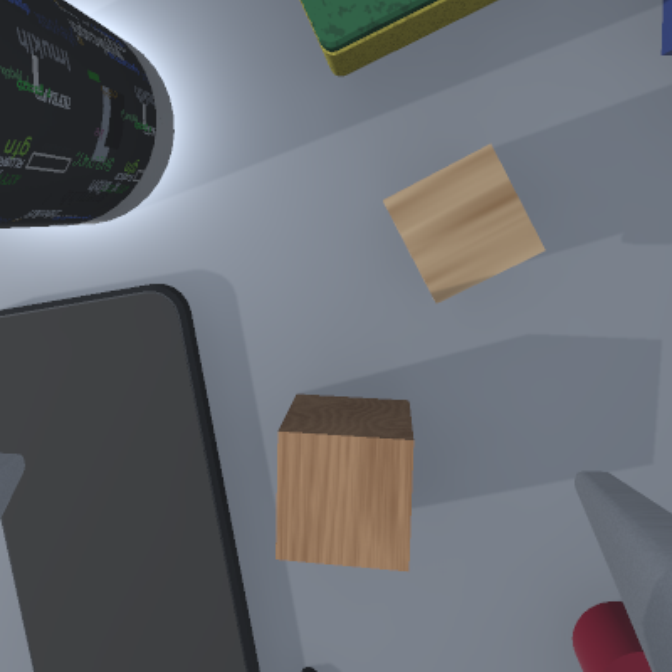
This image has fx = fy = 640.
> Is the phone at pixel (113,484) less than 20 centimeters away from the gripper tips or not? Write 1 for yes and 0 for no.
1
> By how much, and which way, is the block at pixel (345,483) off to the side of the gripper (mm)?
Right 11 millimeters
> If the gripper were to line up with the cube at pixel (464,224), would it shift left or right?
Right
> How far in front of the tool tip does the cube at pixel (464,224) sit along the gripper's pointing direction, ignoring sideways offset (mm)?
~43 millimeters
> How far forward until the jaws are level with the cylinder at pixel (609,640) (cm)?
~1.6 centimeters
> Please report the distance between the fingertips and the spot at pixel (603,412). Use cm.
~9.8 centimeters
